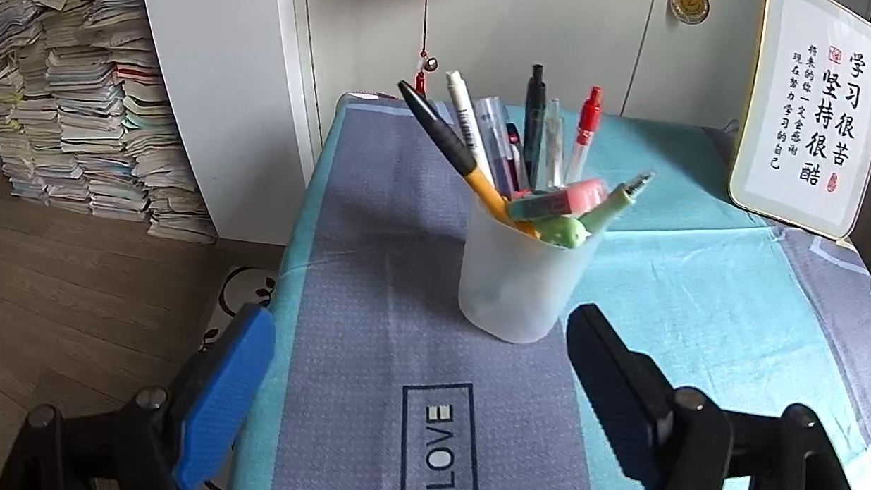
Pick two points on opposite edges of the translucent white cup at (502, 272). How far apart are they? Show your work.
Real span ≈ 6.2 cm
Edges: (462, 261), (571, 292)
Apparent span = √((571 − 462)² + (292 − 261)²) = 113 px
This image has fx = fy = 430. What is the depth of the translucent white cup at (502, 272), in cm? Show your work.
Depth = focal length × real span / apparent span = 430 × 6.2 / 113 = 23.6 cm
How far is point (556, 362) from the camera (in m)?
0.242
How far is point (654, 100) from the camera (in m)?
0.663
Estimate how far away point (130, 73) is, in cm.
71.2
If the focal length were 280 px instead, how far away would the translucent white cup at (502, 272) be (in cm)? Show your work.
Depth = focal length × real span / apparent span = 280 × 6.2 / 113 = 15.4 cm
